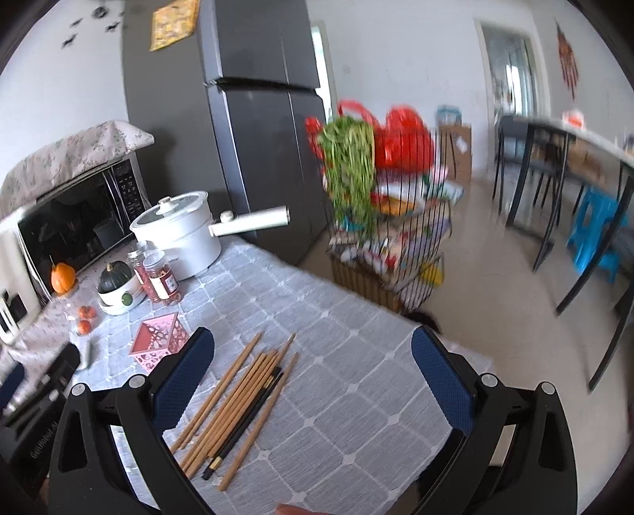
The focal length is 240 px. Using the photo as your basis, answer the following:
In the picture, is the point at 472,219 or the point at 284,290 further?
the point at 472,219

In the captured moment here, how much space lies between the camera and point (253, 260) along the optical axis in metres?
0.609

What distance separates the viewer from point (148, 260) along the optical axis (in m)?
0.449

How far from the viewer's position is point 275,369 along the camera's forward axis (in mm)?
330

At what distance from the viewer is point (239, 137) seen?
645mm

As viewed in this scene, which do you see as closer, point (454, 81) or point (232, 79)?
point (232, 79)

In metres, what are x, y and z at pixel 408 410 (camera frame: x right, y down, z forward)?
(0.116, 0.180, 0.241)

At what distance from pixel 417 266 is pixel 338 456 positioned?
534 mm

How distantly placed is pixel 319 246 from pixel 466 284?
727 mm

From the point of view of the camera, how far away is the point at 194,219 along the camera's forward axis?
526 millimetres

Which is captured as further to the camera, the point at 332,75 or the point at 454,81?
the point at 332,75

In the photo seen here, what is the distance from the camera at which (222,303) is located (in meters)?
0.485

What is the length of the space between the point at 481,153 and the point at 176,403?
299.5 cm

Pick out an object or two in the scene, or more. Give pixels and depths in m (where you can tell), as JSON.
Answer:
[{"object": "long handle", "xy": [254, 221], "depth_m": 0.585}, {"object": "grey checked tablecloth", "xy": [356, 376], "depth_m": 0.301}, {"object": "wire rack", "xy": [387, 237]}, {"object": "dark squash", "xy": [115, 276], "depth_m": 0.466}, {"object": "microwave", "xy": [74, 221]}, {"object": "pink perforated holder", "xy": [158, 344]}]

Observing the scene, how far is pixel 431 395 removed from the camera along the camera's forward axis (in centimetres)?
24.8

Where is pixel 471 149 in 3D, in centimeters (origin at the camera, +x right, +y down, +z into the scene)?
(159.1, -113.0, 186.9)

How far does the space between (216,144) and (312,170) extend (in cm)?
57.0

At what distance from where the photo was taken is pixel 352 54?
195.2 centimetres
